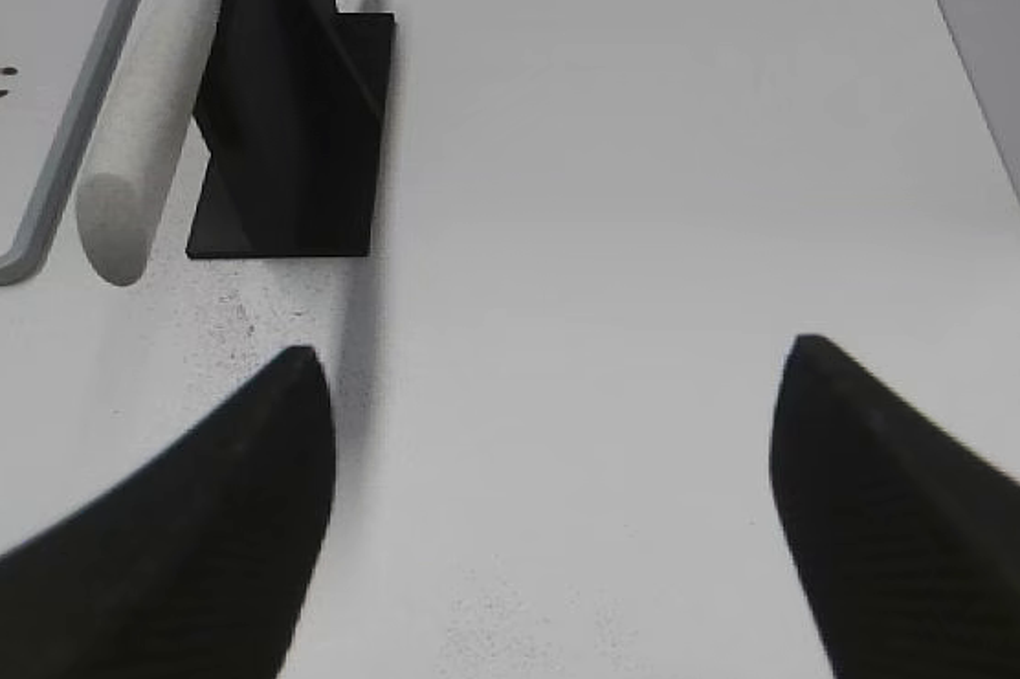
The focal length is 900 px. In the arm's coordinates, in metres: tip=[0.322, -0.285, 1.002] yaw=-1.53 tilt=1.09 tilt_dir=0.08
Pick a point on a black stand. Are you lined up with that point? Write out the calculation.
Black stand: at (288, 98)
Where the gripper would land if lowered vertically: below the image
Error right in the image ≈ -0.121 m
Error up in the image ≈ 0.227 m
Image right, in the arm's axes = (cos(yaw), sin(yaw)) = (cos(-1.53), sin(-1.53)) = (0.041, -0.999)
Image up, in the arm's axes = (-sin(yaw), cos(yaw)) = (0.999, 0.041)
Move = error right · image right + error up · image up = -0.121 · (0.041, -0.999) + 0.227 · (0.999, 0.041) = (0.222, 0.130) m
New position = tip + move = (0.322, -0.285) + (0.222, 0.130) = (0.544, -0.155) m
Distance to move = √(0.222² + 0.130²) = 0.257 m
Lined up (within 0.02 m)? 0.257 ≥ 0.02, so no
